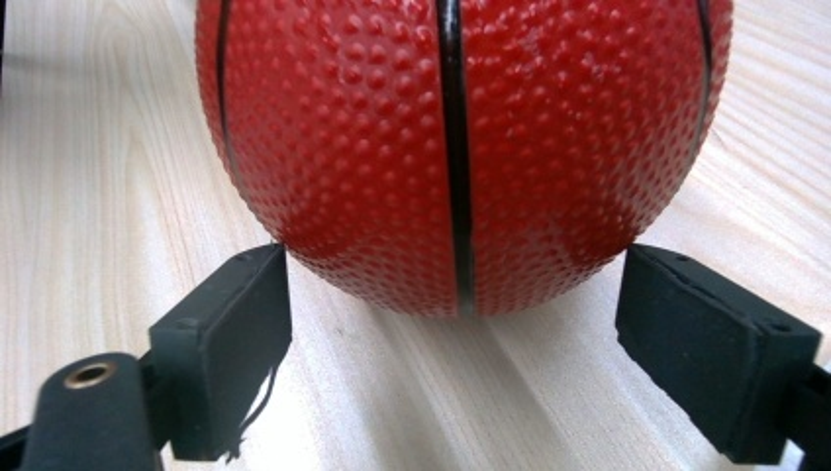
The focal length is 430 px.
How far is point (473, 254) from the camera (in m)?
0.07
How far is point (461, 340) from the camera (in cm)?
14.2
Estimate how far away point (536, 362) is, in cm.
13.6
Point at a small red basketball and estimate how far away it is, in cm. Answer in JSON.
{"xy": [457, 138], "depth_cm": 5.9}
